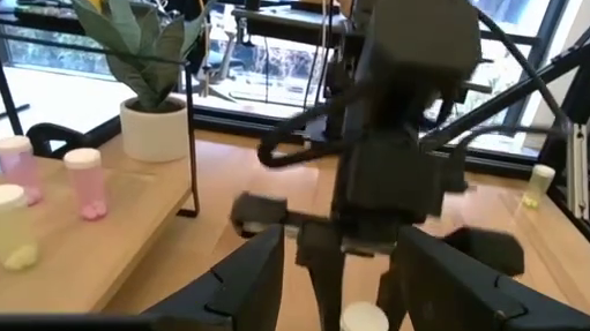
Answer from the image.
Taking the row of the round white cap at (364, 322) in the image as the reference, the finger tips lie above it.
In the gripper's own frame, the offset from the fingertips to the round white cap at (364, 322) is 2.1 cm right, 9.3 cm down and 7.5 cm forward.
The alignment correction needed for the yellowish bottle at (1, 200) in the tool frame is 21.9 cm left and 4.3 cm down.
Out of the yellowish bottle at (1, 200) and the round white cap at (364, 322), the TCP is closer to the round white cap.
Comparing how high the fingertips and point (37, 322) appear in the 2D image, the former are higher.
